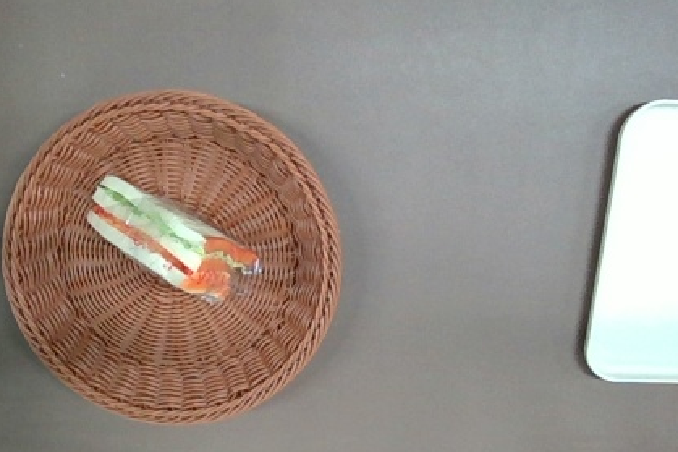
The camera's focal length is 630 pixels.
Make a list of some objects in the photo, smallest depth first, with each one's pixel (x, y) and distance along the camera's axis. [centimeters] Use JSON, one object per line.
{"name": "wrapped sandwich", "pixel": [183, 250], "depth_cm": 46.9}
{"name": "brown wicker basket", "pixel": [128, 342], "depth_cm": 60.2}

